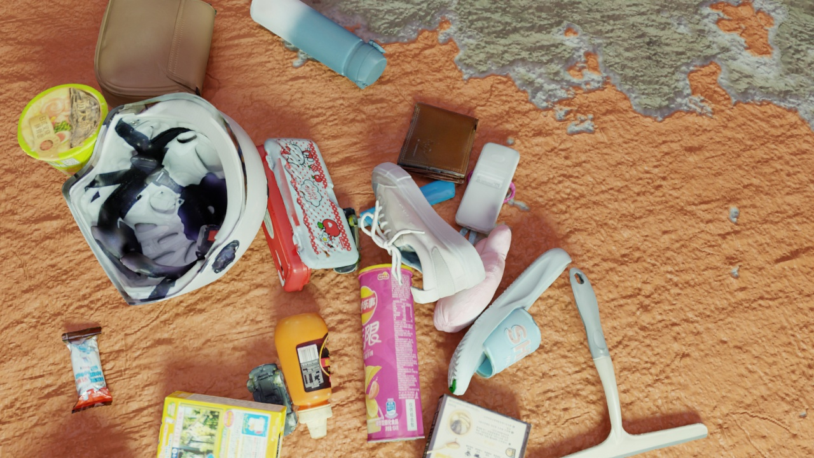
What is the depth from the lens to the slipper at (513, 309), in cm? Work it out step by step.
Edges: (571, 260), (448, 384)
Actual span across the view ≈ 22.0 cm
Apparent span = √((571 - 448)² + (384 - 260)²) = 175 px
Focal length ≈ 580 px
Distance = focal length · actual span / apparent span = 580 · 22.0 / 175 = 72.9 cm
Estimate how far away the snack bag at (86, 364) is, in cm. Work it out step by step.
Edges: (80, 330), (92, 406)
Actual span across the view ≈ 9.6 cm
Apparent span = √((92 - 80)² + (406 - 330)²) = 77 px
Distance = focal length · actual span / apparent span = 580 · 9.6 / 77 = 72.3 cm
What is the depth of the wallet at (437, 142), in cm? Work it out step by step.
Edges: (405, 135), (471, 153)
Actual span across the view ≈ 9.8 cm
Apparent span = √((471 - 405)² + (153 - 135)²) = 68 px
Distance = focal length · actual span / apparent span = 580 · 9.8 / 68 = 83.6 cm
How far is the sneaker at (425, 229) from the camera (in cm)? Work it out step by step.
Edges: (374, 168), (478, 284)
Actual span across the view ≈ 19.3 cm
Apparent span = √((478 - 374)² + (284 - 168)²) = 156 px
Distance = focal length · actual span / apparent span = 580 · 19.3 / 156 = 71.8 cm
